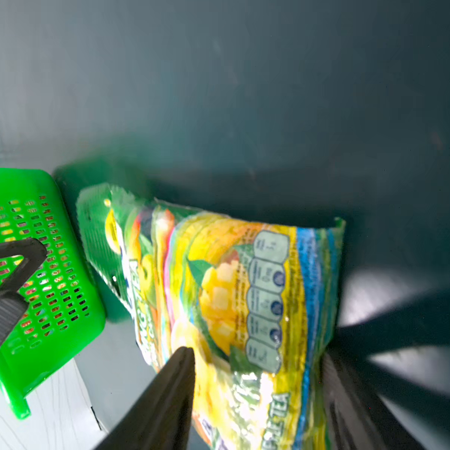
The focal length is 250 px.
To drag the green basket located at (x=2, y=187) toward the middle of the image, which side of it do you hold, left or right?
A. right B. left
A
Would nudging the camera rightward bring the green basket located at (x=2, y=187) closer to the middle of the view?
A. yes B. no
B
